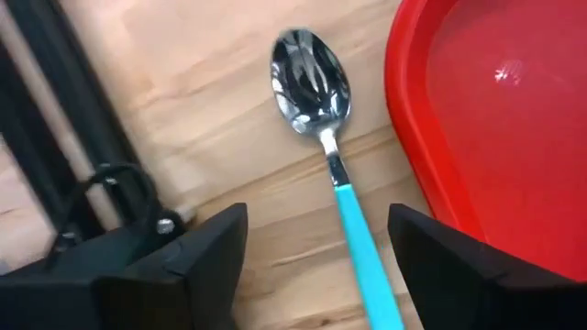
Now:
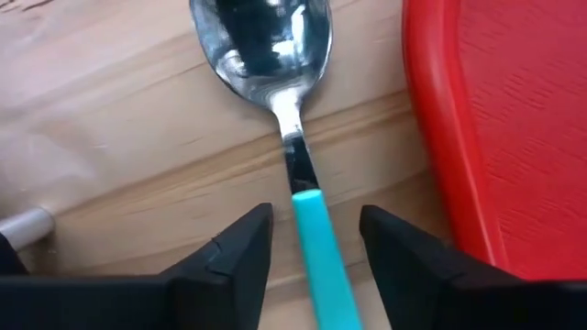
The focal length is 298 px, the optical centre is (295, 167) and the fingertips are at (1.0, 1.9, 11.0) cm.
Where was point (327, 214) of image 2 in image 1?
[357, 200]
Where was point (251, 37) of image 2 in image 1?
[305, 101]
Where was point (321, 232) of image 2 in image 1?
[354, 212]
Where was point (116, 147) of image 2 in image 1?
[230, 165]
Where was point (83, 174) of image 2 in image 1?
[212, 182]
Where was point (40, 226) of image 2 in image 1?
[190, 213]
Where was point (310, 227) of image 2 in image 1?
[347, 208]
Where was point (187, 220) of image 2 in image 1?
[273, 207]
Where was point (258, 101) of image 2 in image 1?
[311, 134]
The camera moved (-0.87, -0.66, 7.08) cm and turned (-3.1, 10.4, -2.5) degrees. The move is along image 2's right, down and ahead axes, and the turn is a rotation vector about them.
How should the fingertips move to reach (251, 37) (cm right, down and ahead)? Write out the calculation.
Same point in image 1: (305, 101)
Lens distortion: small
Corrected for the turn = (305, 101) rotated by (3.1, -10.4, 2.5) degrees = (254, 82)
Disparity in y = 82 - 37 = 45 px
Pixels from centre = 82 - 167 = -85 px
Depth = (focal length × move down - pixels from centre × move ahead) / disparity = (298 × (-0.66) - (-85) × 7.08) / 45 = (-196.68 - (-601.8)) / 45 = 405.12 / 45 = 9.0 cm
Right of the camera = (x - centre x) × depth / focal length = (251 - 295) × 9.0 / 298 = -1.3 cm
Down from the camera = (y - centre y) × depth / focal length = (37 - 167) × 9.0 / 298 = -3.9 cm
From the fingertips = (right, down, depth) - fingertips = (-1.3, -3.9, 9.0) - (1.0, 1.9, 11.0) = (-2.3, -5.8, -2.0) cm
Between the fingers? no
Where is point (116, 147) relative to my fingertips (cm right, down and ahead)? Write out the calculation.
Same point in image 1: (230, 165)
Lens distortion: small
Corrected for the turn = (230, 165) rotated by (3.1, -10.4, 2.5) degrees = (171, 144)
Disparity in x = 171 - 116 = 55 px
Pixels from centre = 171 - 295 = -124 px
Depth = (focal length × move right - pixels from centre × move ahead) / disparity = (298 × (-0.87) - (-124) × 7.08) / 55 = (-259.26 - (-877.92)) / 55 = 618.66 / 55 = 11.2 cm
Right of the camera = (x - centre x) × depth / focal length = (116 - 295) × 11.2 / 298 = -6.7 cm
Down from the camera = (y - centre y) × depth / focal length = (147 - 167) × 11.2 / 298 = -0.8 cm
From the fingertips = (right, down, depth) - fingertips = (-6.7, -0.8, 11.2) - (1.0, 1.9, 11.0) = (-7.7, -2.7, 0.2) cm
Between the fingers? no
